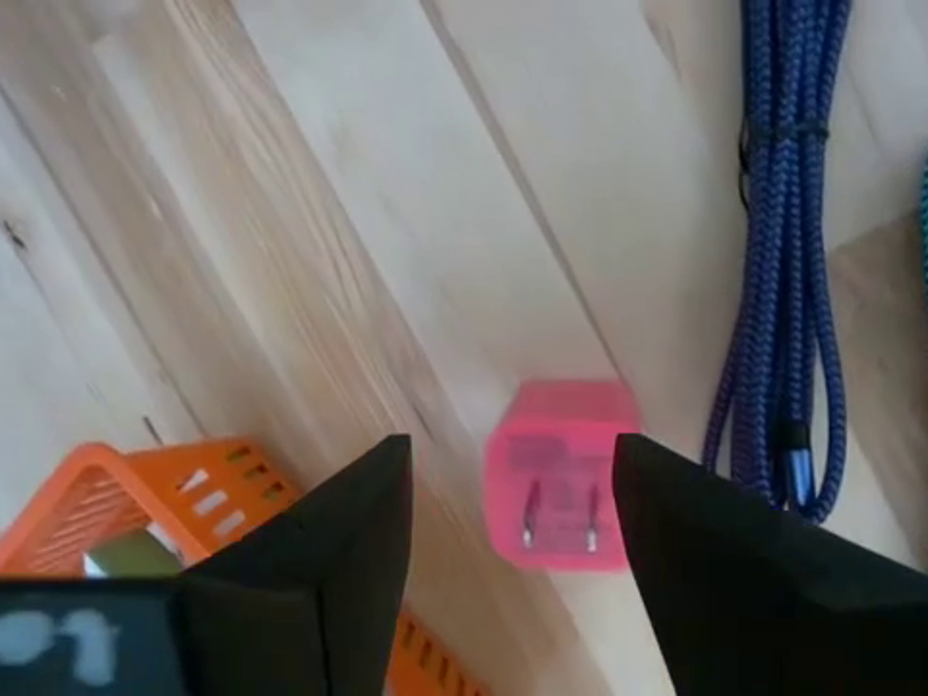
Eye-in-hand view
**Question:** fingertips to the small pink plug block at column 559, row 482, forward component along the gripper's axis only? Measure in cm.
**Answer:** 2.2

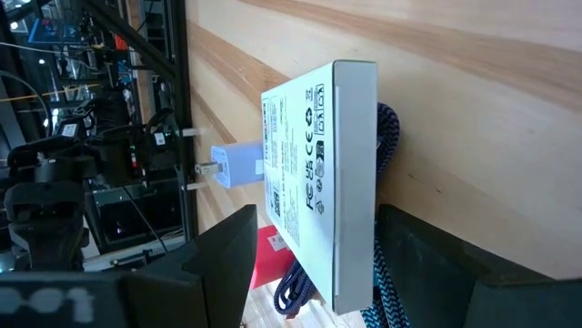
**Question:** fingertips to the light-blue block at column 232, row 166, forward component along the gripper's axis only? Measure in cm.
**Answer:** 7.0

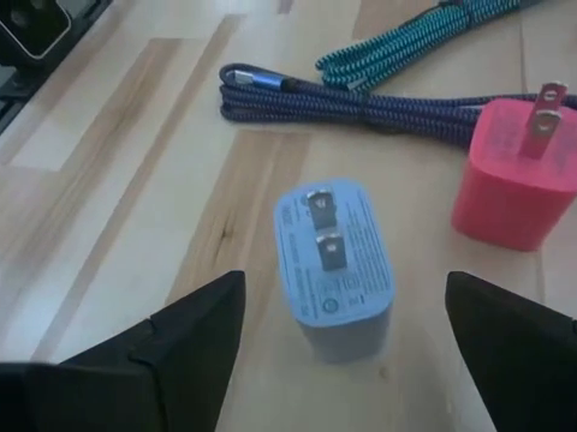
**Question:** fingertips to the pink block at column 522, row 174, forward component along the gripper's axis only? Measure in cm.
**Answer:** 1.6

